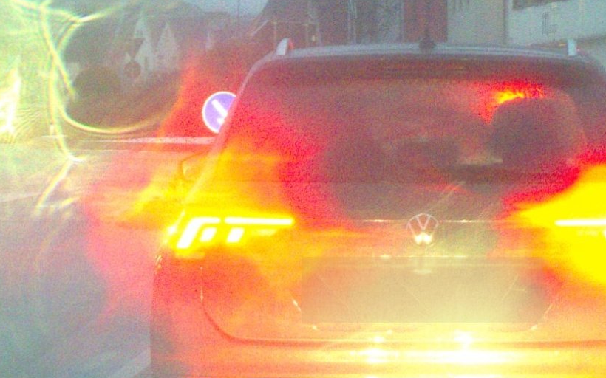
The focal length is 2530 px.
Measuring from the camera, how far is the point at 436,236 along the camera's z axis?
25.2ft

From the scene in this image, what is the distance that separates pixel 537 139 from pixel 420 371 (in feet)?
2.59

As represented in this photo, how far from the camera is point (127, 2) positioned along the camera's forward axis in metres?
25.7

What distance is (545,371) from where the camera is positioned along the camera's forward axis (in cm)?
763

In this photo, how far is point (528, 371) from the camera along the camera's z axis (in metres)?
7.62

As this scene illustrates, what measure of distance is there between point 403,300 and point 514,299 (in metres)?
0.34

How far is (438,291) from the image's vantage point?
25.1 feet

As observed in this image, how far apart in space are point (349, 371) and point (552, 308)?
647mm

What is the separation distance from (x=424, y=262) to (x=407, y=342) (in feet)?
0.81

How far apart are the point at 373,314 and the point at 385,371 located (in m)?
0.17

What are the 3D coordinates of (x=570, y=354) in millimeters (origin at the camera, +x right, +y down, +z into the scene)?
(805, 495, 7632)

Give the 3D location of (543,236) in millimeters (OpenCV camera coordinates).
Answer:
(729, 143, 7672)

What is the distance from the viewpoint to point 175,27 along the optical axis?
25.8 meters

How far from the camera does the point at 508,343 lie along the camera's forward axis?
769 centimetres

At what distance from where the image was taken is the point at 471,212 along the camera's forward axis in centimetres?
772

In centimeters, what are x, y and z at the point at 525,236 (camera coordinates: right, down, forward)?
(67, 14, 767)

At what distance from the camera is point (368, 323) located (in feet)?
25.2

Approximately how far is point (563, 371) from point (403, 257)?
23.4 inches
